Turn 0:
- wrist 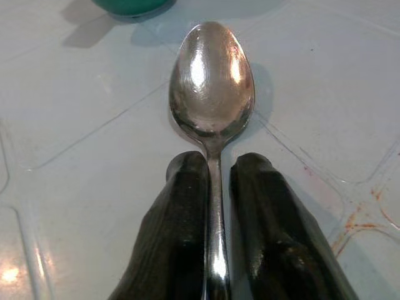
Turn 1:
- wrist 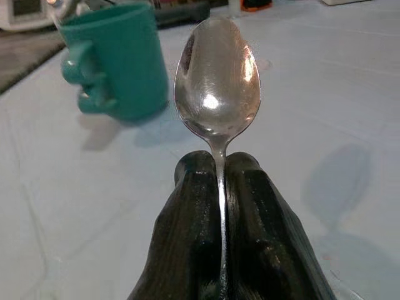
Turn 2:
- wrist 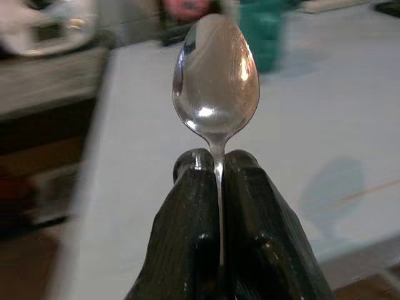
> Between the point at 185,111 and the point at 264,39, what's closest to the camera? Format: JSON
{"estimate": "point at 185,111"}
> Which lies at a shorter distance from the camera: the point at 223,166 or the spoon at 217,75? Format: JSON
{"estimate": "point at 223,166"}
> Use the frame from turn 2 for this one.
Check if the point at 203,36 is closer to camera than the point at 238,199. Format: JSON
{"estimate": false}
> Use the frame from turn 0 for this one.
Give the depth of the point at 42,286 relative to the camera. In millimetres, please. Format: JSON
{"estimate_mm": 90}
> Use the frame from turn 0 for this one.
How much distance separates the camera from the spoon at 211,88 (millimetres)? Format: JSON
{"estimate_mm": 120}
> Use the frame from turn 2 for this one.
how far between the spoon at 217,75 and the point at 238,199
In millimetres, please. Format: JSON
{"estimate_mm": 70}
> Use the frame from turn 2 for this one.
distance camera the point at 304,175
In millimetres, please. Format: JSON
{"estimate_mm": 192}
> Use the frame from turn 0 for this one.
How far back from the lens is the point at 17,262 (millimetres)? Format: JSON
{"estimate_mm": 96}
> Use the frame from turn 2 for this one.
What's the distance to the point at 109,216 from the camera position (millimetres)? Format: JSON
{"estimate_mm": 194}
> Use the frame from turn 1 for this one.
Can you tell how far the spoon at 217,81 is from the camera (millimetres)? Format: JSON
{"estimate_mm": 116}
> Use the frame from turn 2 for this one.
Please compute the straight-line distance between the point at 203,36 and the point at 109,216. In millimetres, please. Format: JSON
{"estimate_mm": 146}
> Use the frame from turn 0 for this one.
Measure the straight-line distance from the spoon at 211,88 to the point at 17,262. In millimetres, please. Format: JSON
{"estimate_mm": 106}
